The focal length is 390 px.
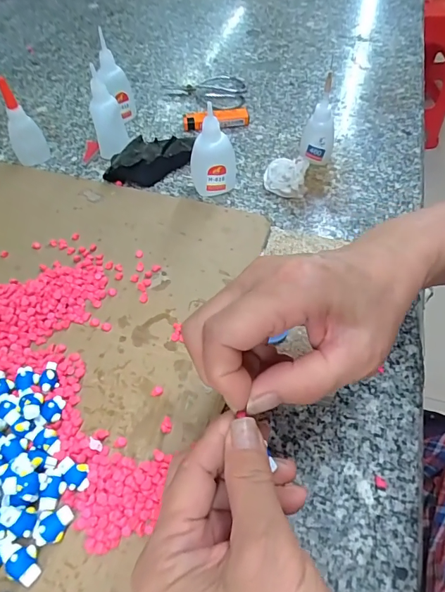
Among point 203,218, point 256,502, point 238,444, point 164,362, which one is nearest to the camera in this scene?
point 256,502

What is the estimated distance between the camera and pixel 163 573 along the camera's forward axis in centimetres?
14.9

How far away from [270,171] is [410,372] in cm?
23.5

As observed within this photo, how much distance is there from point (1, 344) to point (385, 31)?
0.747 metres

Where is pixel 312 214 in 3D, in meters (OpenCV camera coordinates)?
(0.090, -0.081, 0.392)

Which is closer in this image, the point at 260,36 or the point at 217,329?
the point at 217,329

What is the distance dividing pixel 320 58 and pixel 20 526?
0.675 meters

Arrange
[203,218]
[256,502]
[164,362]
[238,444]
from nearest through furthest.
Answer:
[256,502], [238,444], [164,362], [203,218]

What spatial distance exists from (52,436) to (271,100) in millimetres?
478

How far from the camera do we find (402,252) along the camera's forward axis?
0.697 ft

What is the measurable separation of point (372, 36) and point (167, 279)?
594 millimetres

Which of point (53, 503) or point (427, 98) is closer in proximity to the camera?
point (53, 503)

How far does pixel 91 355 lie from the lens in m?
0.297

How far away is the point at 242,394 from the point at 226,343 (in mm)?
29

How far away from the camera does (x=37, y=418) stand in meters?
0.259

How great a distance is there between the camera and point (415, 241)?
219 millimetres

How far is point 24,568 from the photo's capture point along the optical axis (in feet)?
0.695

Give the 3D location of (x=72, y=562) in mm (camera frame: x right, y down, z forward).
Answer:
(-84, 150, 220)

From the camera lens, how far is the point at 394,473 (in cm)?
24.9

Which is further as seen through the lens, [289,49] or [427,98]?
[427,98]

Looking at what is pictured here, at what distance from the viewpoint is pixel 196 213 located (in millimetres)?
388

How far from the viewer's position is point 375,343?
0.185 meters

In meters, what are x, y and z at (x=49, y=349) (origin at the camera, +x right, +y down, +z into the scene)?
(-0.131, 0.040, 0.296)
